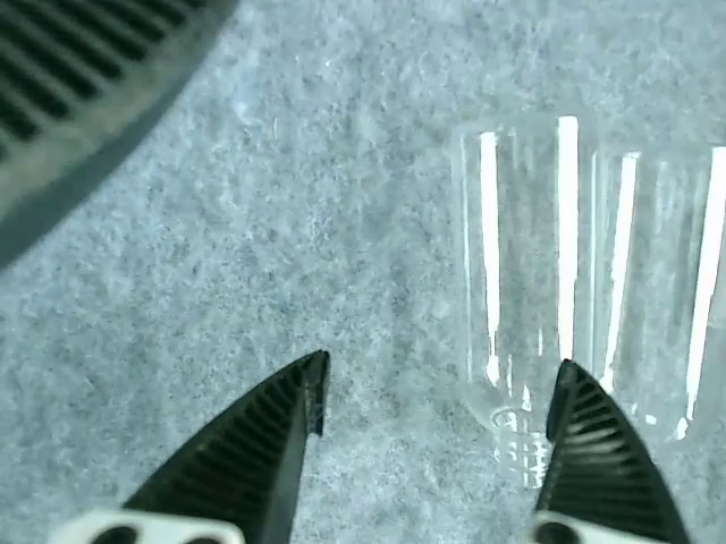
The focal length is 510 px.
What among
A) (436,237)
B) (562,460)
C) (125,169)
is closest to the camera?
(562,460)

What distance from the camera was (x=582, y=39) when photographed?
17.0 centimetres

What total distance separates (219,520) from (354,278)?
0.307ft

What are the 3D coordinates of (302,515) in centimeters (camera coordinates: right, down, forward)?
(-2.4, 8.0, 17.0)

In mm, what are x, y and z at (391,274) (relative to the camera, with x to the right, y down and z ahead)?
(5, 1, 166)

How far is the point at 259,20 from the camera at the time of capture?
15.0 cm

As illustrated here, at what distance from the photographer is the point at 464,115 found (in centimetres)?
16.5

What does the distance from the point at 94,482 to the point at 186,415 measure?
0.03 meters

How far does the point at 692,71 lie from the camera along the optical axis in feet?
0.59

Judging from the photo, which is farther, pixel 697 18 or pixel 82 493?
pixel 697 18

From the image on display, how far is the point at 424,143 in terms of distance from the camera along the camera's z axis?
0.16 m

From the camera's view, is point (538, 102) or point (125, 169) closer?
point (125, 169)

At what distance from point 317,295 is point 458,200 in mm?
56

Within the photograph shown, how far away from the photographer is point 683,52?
0.18 meters

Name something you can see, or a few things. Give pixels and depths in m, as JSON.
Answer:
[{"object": "bottle", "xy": [567, 283], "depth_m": 0.179}]

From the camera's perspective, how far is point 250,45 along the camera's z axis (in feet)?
0.49

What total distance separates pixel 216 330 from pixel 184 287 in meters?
0.02

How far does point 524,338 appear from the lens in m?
0.18
